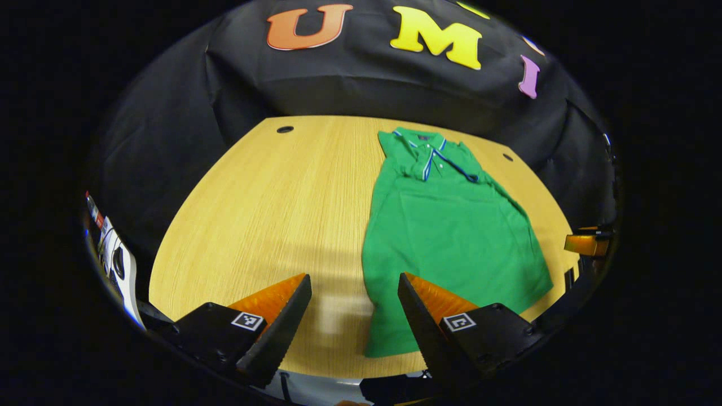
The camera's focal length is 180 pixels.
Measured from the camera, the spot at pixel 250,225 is 21.9cm away.
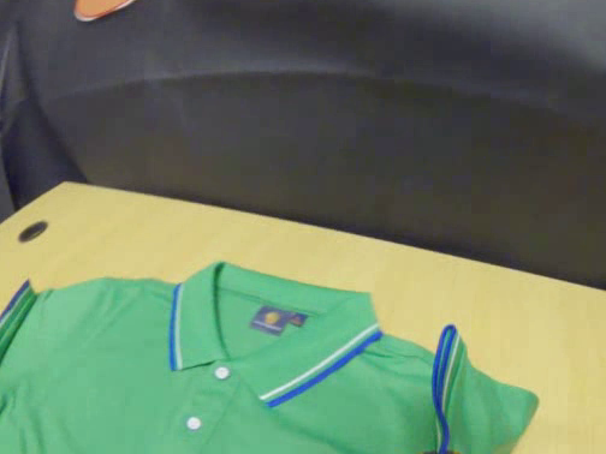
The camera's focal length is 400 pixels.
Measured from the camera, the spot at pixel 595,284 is 31.8cm away.
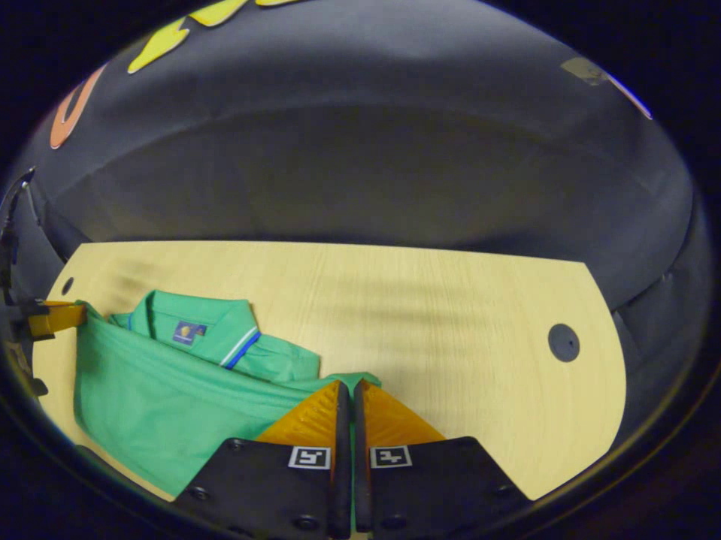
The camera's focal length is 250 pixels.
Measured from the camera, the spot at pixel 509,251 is 29.4cm away.
